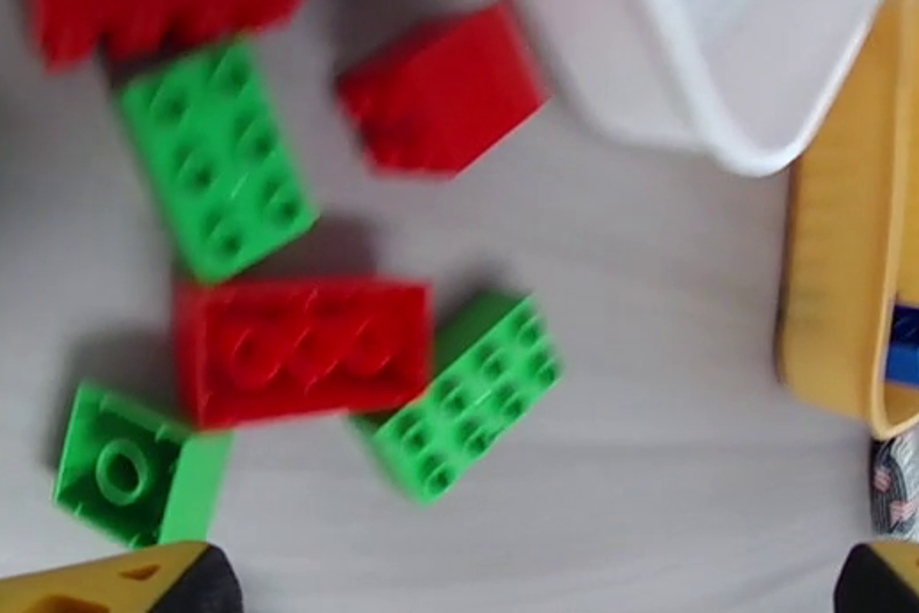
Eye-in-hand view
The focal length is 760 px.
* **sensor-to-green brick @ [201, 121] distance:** 0.152 m
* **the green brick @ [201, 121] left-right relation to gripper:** left
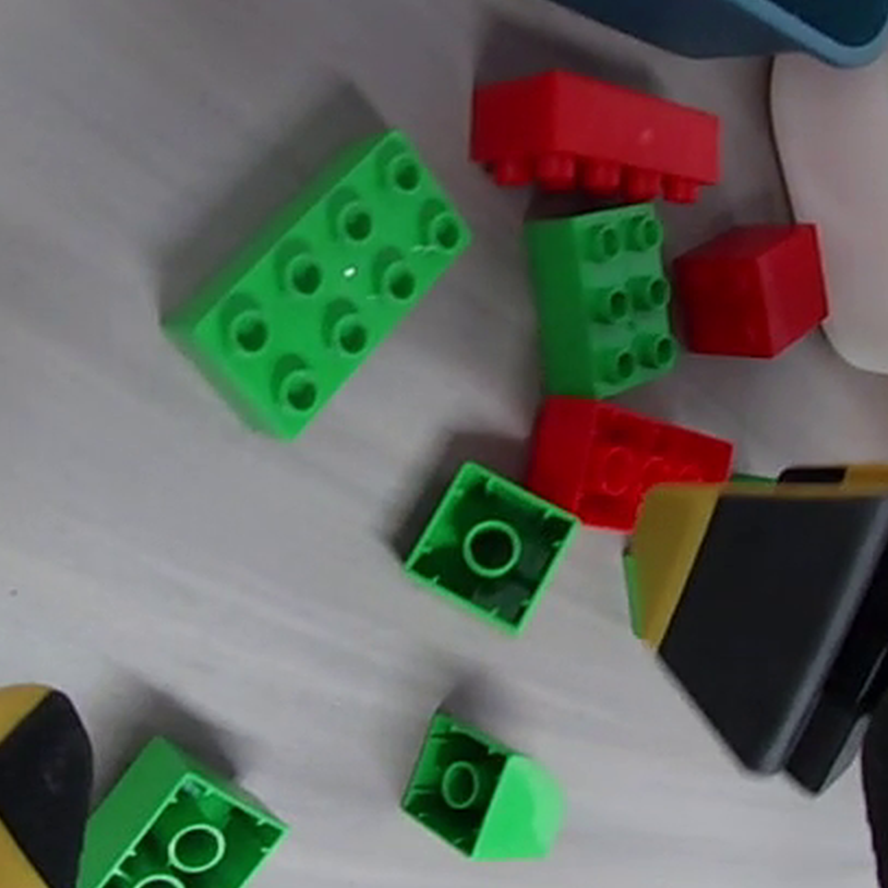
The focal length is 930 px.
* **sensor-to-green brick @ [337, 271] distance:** 0.189 m
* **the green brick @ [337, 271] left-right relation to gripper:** left
